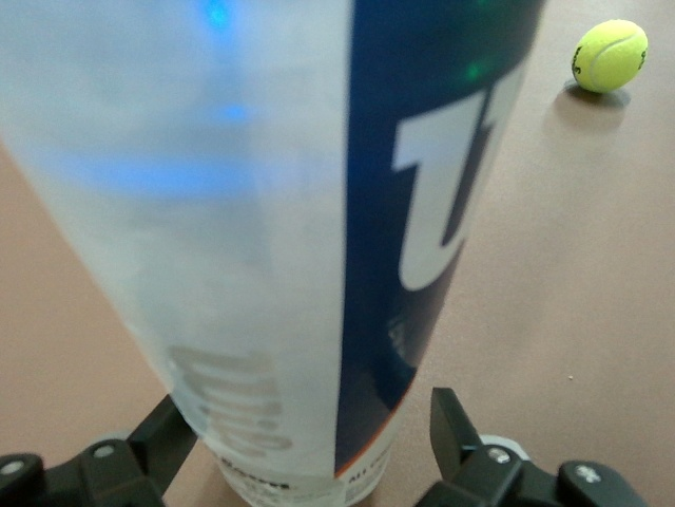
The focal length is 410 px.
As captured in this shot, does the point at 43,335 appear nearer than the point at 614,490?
No

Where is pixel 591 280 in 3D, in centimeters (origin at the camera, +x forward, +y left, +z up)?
(26.7, -16.5, -1.5)

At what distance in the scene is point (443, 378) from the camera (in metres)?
0.220

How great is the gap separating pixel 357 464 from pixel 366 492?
0.150 feet

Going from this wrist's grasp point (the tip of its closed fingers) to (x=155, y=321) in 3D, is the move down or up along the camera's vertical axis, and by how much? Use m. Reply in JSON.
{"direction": "up", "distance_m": 0.050}

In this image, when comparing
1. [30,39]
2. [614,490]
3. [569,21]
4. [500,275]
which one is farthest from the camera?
[569,21]

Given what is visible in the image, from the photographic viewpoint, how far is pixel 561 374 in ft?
0.731

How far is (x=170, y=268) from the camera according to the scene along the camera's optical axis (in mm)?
63

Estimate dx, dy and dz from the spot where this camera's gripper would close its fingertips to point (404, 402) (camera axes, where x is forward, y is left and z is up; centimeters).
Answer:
(4.7, -4.3, -1.3)

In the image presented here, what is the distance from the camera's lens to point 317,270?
73mm

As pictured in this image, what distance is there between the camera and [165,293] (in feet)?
0.223

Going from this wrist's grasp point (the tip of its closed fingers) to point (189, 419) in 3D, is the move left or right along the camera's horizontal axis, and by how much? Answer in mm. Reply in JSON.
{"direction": "left", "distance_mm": 34}

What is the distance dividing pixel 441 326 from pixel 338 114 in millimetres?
201

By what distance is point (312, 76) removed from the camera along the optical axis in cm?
5.7

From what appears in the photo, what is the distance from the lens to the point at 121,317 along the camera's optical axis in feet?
0.795

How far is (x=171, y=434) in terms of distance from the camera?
12.8 cm

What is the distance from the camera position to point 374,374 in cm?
9.8

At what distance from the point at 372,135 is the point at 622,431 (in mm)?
222

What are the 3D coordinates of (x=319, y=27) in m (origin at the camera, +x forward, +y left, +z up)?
(0.055, 0.003, 0.031)

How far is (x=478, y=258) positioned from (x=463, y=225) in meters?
0.086

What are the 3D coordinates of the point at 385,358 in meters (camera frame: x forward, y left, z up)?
(0.097, -0.011, -0.024)

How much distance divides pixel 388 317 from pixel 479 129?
43 mm

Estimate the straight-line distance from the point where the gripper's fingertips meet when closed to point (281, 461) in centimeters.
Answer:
5.1

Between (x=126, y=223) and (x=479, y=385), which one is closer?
(x=126, y=223)

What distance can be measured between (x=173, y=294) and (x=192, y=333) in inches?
0.62

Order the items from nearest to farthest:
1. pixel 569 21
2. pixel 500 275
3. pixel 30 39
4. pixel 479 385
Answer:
pixel 30 39, pixel 479 385, pixel 500 275, pixel 569 21

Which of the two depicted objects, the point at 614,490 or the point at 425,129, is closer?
the point at 425,129
